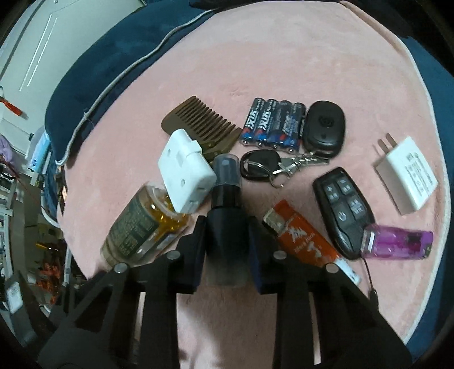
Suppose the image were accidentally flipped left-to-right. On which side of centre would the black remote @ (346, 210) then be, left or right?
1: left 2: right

1

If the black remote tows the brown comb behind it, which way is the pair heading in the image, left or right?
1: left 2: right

2

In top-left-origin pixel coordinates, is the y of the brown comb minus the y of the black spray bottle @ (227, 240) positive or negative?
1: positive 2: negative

2

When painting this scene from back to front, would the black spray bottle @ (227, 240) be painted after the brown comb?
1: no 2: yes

2

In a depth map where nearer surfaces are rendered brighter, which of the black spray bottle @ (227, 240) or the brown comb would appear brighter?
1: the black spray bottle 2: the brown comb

1

